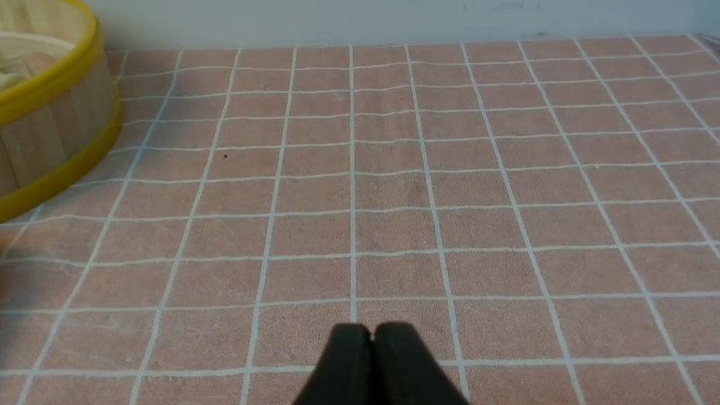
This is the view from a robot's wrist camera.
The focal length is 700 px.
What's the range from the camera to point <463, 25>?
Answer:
Close to 599 millimetres.
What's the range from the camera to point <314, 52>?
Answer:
Close to 607 millimetres.
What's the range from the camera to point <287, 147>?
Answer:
Close to 476 millimetres.
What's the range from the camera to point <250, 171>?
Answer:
Close to 453 millimetres.
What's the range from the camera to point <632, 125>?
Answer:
Close to 487 millimetres.
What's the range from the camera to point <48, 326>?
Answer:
Close to 341 millimetres.
